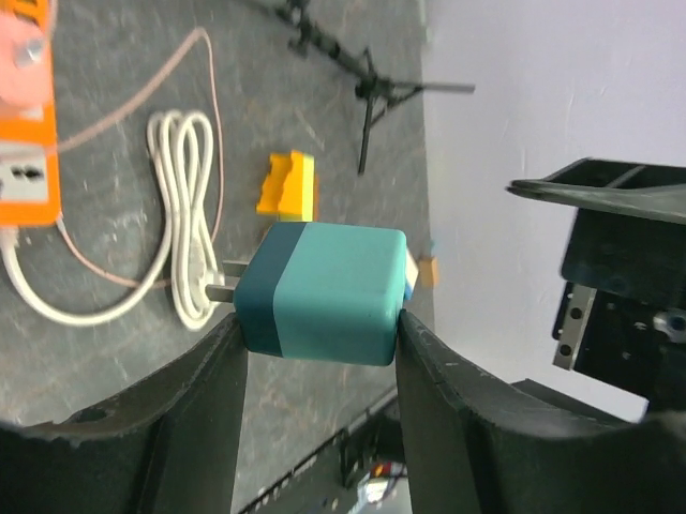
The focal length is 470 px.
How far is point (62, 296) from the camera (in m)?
0.318
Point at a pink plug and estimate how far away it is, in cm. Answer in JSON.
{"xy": [2, 48], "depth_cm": 22.2}
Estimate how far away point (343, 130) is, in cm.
62.2
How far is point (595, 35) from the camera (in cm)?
73.3
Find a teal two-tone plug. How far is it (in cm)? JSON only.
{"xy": [317, 295], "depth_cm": 12.2}
